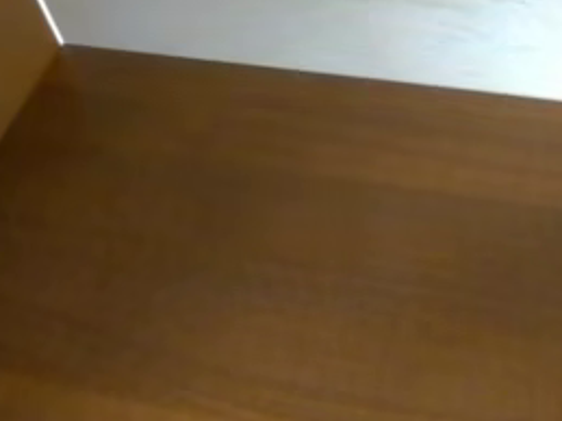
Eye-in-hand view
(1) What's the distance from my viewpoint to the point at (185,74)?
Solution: 34.5 in
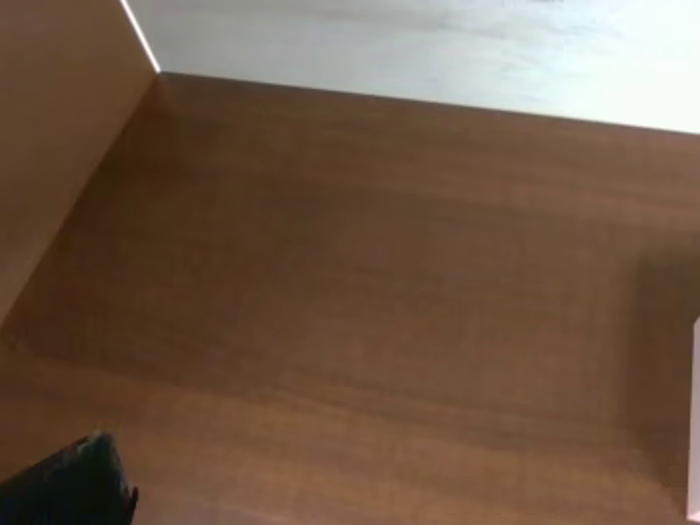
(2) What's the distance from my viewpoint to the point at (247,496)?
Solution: 23.6 in
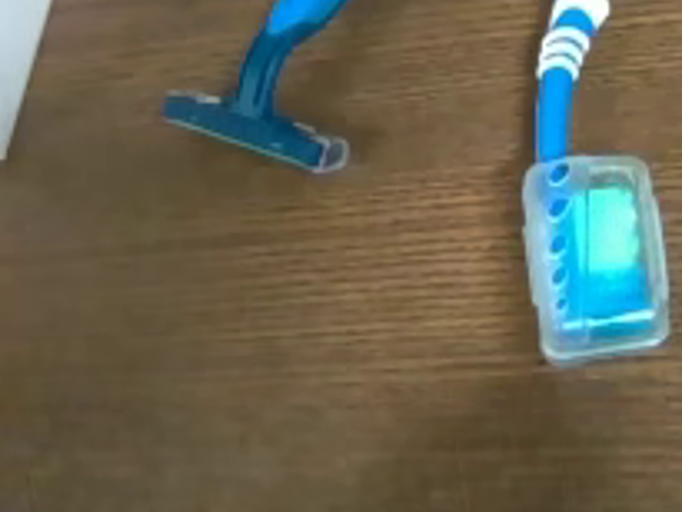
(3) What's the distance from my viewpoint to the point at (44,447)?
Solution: 8.7 in
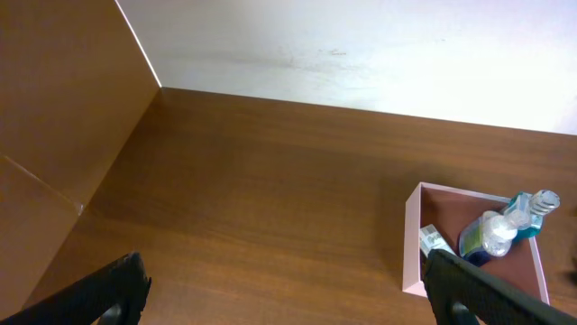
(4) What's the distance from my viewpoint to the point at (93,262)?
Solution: 23.6 in
